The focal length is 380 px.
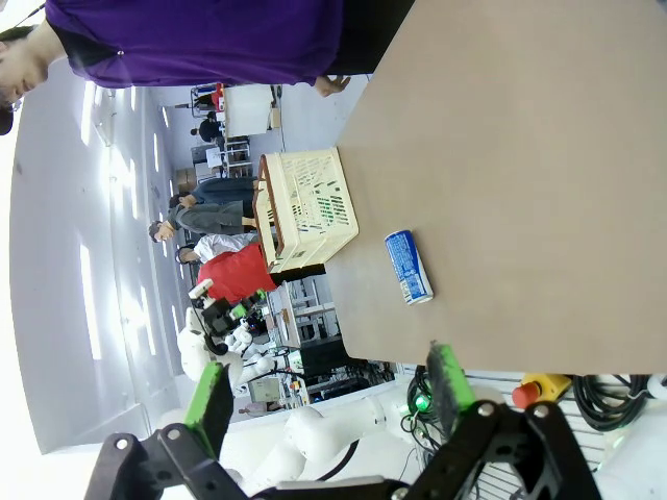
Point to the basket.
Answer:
[307,208]

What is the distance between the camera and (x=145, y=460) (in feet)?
0.296

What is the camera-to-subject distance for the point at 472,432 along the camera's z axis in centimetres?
8.8

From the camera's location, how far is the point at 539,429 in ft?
0.275

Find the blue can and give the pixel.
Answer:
(409, 267)

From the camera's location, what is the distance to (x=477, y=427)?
0.089 meters

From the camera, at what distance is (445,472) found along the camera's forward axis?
0.256 ft
